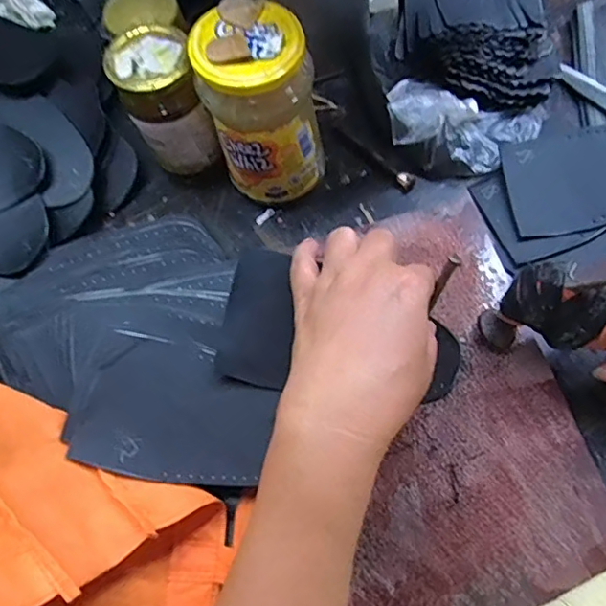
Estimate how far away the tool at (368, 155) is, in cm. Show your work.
Opposite edges: (332, 128), (414, 186)
Actual span across the view ≈ 8.6 cm
Apparent span = √((414 - 332)² + (186 - 128)²) = 100 px
Focal length ≈ 560 px
Depth = focal length · actual span / apparent span = 560 · 8.6 / 100 = 48.2 cm
